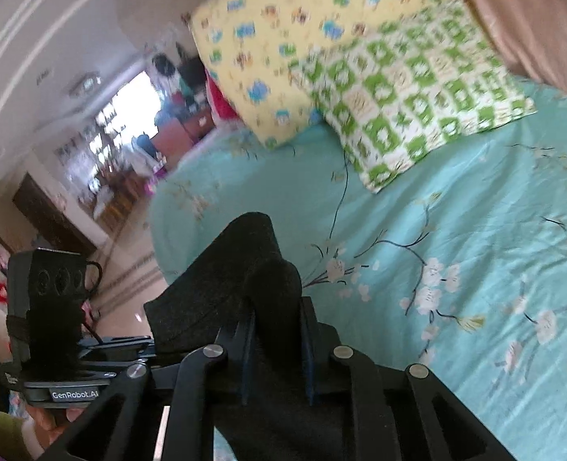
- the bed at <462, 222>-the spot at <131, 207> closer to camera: the bed at <462, 222>
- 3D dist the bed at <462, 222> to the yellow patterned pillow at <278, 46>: 372mm
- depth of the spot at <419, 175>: 279mm
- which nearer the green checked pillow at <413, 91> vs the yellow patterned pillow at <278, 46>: the green checked pillow
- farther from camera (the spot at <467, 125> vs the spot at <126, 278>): the spot at <126, 278>
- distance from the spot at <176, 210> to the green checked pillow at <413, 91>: 437mm
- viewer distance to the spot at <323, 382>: 66mm
